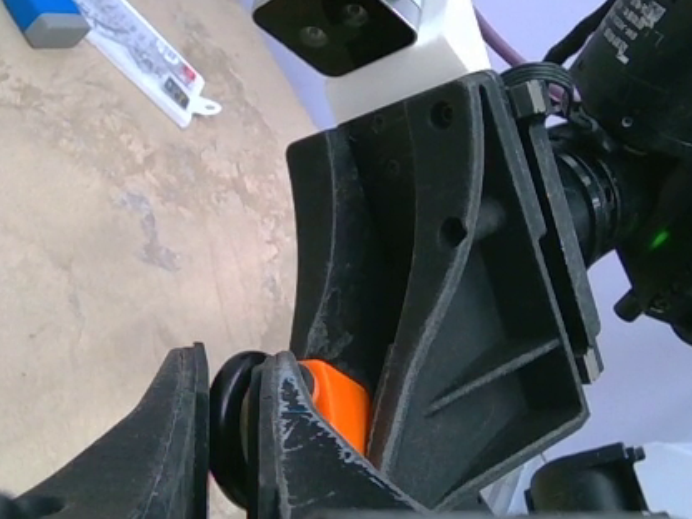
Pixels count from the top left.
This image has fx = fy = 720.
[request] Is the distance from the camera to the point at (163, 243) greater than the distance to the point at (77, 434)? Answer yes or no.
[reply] Yes
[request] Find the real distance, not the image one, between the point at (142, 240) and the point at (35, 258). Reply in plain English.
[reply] Roughly 0.085 meters in a straight line.
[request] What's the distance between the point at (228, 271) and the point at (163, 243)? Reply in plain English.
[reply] I'd say 0.059 meters.
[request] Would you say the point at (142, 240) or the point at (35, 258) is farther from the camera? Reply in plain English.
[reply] The farther one is the point at (142, 240).
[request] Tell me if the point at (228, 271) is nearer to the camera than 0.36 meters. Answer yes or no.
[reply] No
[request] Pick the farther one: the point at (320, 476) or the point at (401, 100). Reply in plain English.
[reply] The farther one is the point at (401, 100).
